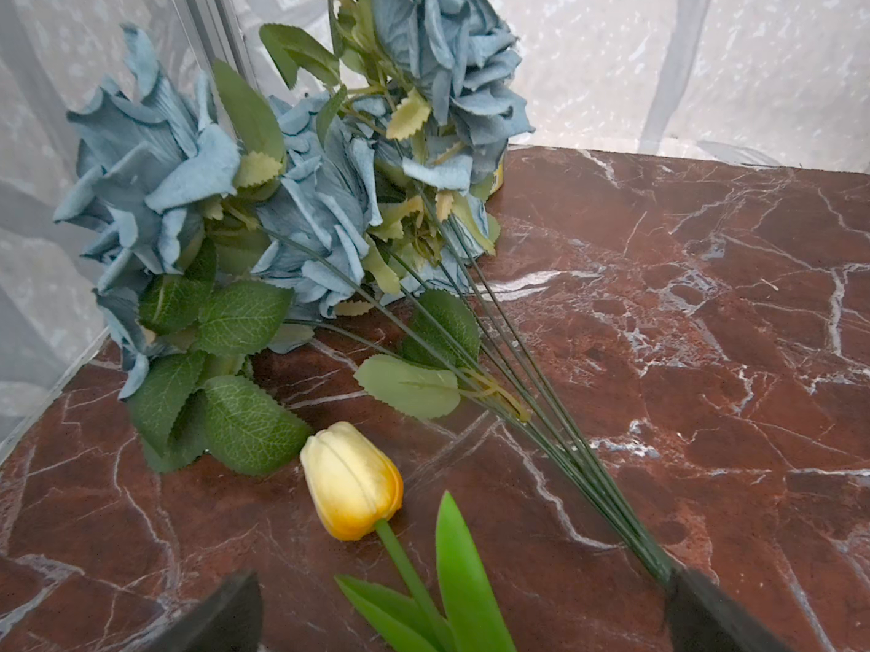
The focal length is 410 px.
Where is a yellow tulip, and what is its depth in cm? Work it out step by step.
Position in the image: (352, 481)
Opposite edges: (322, 429), (375, 523)
Apparent size = √((375 - 322)² + (523 - 429)²) = 108 px
True size ≈ 4.0 cm
Depth = focal length × true size / apparent size = 410 × 4.0 / 108 = 15.2 cm
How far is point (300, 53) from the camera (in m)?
0.186
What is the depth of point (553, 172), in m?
0.355
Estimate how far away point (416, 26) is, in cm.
13.9
